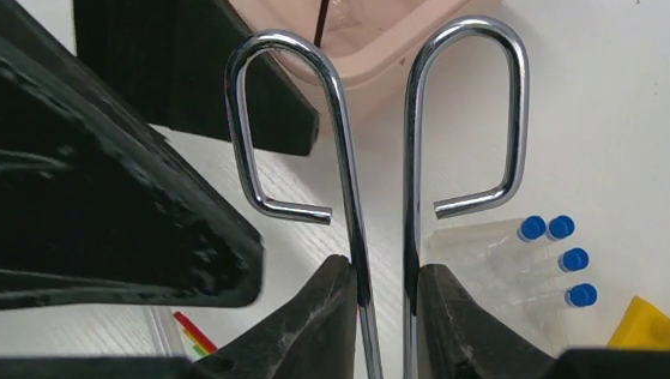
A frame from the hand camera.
Between the surface at (301, 150) and the surface at (572, 343), the one that comes first in depth is the surface at (301, 150).
The surface at (225, 155) has a depth from the camera of 388 mm.
Taking depth into account, the surface at (90, 64) and the surface at (572, 343) are 334 mm apart.
From the viewpoint of this photo, the surface at (88, 58) is 166 mm away.
Weighing the surface at (282, 377) against the surface at (90, 64) for camera distance, the nearer is the surface at (282, 377).
The z-distance from the camera to the surface at (385, 173) is 384 mm.
Measured point to point, the surface at (225, 155) and the surface at (301, 150) are 228 mm apart.
The straight-line distance between the surface at (88, 58) and the surface at (282, 377) is 136 mm.
